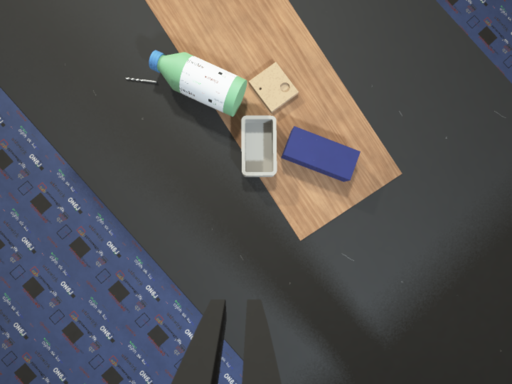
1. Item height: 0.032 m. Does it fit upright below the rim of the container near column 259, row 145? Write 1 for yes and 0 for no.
0
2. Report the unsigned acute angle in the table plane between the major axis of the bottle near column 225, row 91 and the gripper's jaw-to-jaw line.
~24°
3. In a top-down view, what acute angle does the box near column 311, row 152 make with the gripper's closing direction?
~21°
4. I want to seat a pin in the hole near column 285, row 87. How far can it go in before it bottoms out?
~0.004 m
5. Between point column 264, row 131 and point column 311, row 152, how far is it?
~0.089 m
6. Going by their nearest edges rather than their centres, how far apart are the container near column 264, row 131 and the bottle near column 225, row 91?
~0.016 m
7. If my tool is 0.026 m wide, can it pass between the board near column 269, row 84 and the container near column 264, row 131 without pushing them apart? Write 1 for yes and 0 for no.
0
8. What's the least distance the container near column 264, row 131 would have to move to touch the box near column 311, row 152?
~0.010 m
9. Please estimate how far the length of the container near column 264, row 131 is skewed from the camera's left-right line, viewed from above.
~90°
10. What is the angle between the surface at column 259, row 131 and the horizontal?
~0°
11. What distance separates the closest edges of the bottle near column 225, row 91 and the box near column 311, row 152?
~0.099 m
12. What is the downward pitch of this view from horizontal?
~87°
